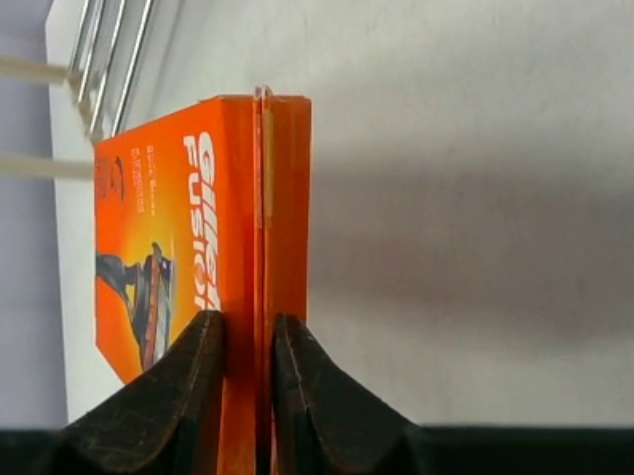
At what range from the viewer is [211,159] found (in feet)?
0.46

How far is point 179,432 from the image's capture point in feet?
0.25

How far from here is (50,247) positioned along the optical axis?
0.78 metres

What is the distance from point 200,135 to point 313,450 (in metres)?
0.09

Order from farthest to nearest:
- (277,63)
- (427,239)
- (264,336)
(277,63) > (427,239) > (264,336)

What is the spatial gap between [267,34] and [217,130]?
0.800 feet

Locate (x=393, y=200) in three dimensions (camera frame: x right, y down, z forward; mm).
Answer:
(32, -16, 271)

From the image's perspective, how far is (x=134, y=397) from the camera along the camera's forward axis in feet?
0.29

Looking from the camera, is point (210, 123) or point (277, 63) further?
point (277, 63)

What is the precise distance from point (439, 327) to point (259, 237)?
0.14 meters

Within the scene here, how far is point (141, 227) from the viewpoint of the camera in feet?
0.68

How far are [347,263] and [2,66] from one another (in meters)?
0.45

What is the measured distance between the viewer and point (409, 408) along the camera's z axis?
0.851ft

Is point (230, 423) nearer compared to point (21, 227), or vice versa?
point (230, 423)

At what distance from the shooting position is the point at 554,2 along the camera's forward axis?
212 mm

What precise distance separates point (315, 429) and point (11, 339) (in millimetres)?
737

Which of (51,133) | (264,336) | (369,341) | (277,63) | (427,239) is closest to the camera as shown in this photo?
(264,336)

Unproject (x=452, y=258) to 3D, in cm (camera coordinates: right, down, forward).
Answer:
(5.1, 0.8, 24.4)

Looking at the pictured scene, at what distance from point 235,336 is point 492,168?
13.2cm

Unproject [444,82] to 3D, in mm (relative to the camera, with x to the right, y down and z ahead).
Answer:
(49, -60, 250)

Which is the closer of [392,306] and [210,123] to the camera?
[210,123]

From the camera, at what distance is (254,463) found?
13.4cm

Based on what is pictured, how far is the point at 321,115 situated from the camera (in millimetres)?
315
